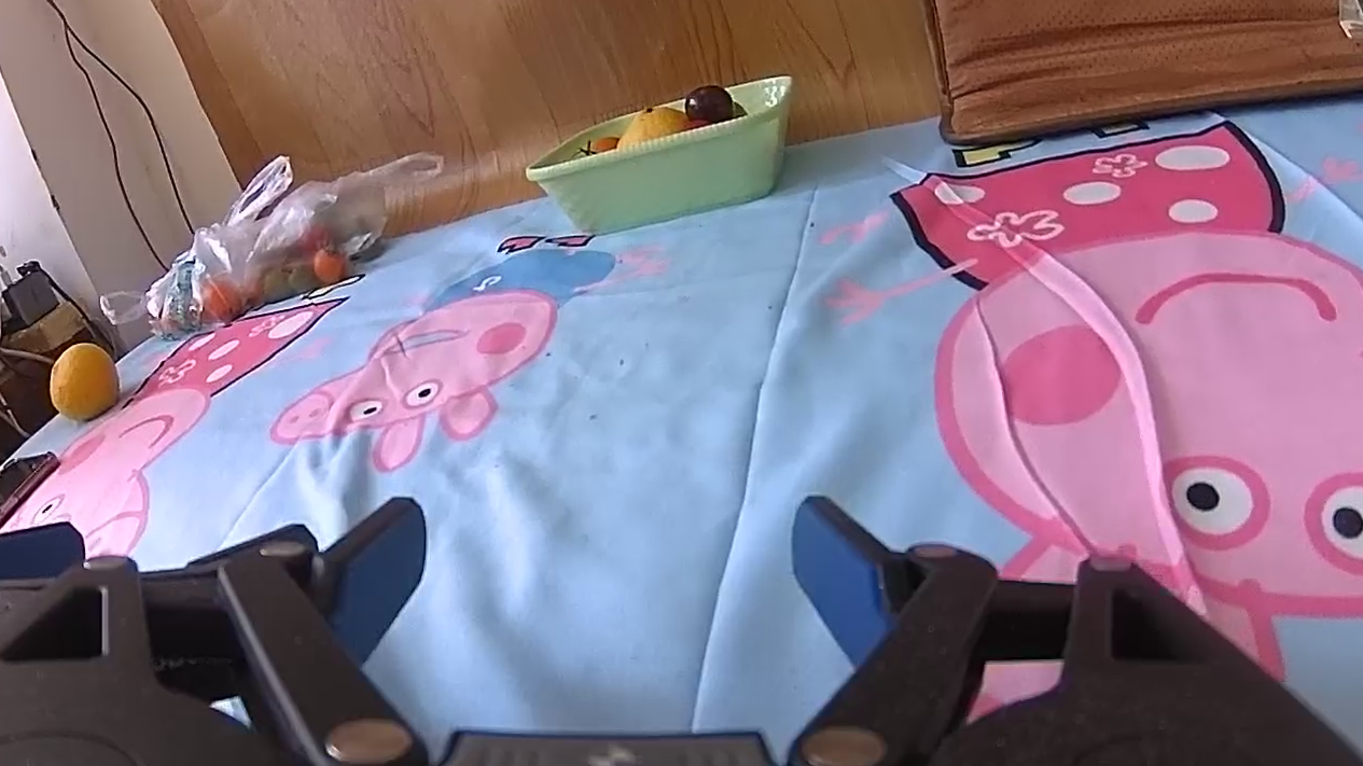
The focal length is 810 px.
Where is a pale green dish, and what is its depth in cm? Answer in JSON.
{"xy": [663, 163], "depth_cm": 45.8}
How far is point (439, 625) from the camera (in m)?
0.221
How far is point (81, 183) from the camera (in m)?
0.776
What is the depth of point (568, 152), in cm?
56.9
